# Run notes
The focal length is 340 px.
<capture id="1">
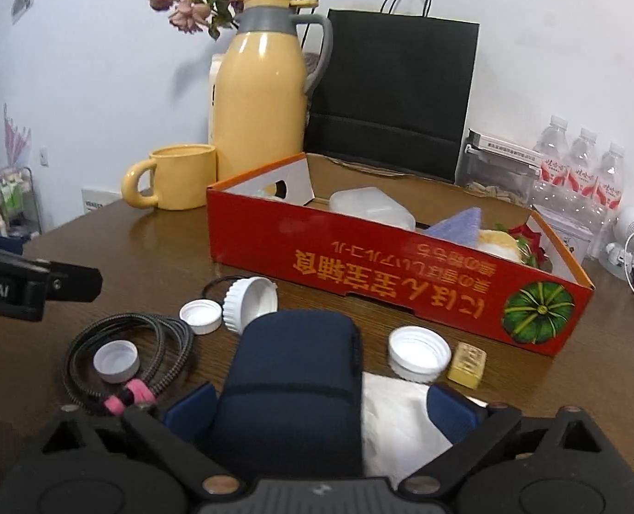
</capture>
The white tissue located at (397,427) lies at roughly 6.1 in from the camera.
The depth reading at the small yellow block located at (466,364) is 8.0 in.
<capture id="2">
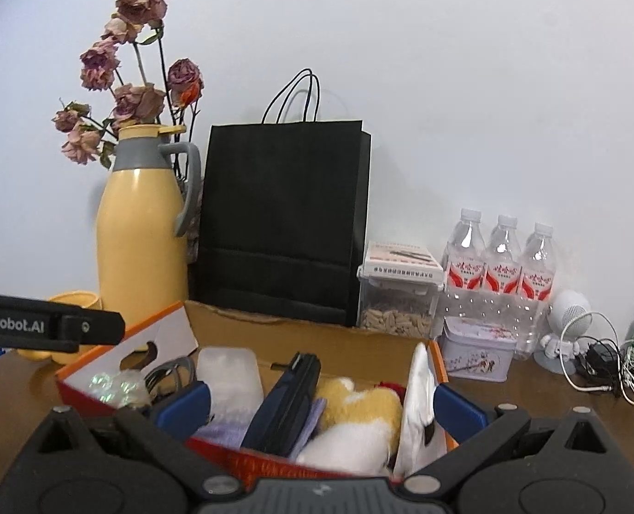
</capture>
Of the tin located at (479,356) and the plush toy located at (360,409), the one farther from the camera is the tin.
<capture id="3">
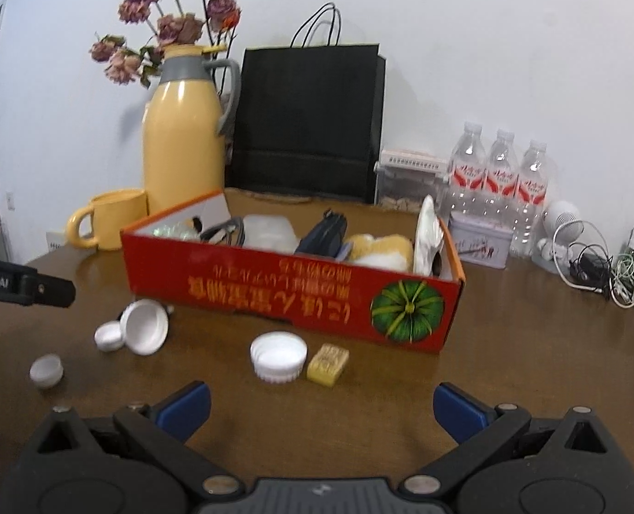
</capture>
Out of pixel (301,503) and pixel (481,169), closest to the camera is pixel (301,503).
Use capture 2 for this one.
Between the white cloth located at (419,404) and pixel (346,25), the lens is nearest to the white cloth located at (419,404).
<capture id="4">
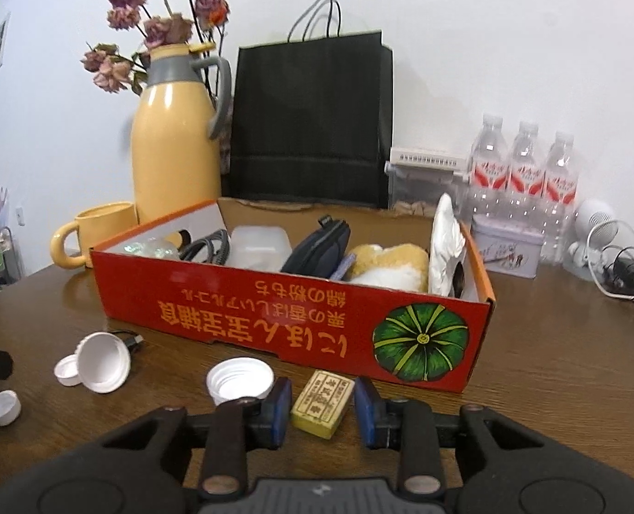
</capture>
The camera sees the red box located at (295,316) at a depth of 8.6 in.
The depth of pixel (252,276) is 8.5 in.
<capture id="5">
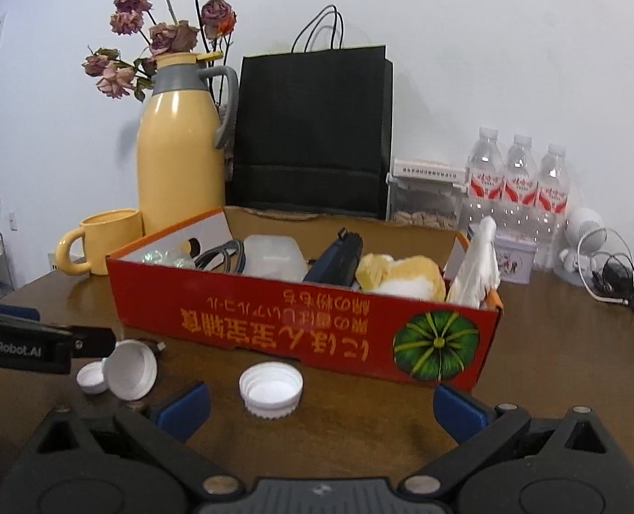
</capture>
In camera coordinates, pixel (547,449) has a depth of 2.2 in.
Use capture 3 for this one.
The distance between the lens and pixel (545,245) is 21.5 in.
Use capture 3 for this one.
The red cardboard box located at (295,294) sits 11.2 in from the camera.
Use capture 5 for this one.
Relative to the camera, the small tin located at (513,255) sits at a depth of 17.3 in.
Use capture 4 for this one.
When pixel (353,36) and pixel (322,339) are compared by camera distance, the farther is pixel (353,36).
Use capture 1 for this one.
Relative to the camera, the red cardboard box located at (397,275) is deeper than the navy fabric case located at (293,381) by 4.2 in.
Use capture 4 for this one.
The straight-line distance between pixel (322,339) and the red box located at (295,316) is 0.9 in.
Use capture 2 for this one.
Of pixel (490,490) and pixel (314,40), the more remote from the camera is pixel (314,40).
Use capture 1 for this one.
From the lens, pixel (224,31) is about 26.1 in away.
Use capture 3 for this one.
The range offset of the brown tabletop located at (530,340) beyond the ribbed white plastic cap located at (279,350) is 2.4 in.
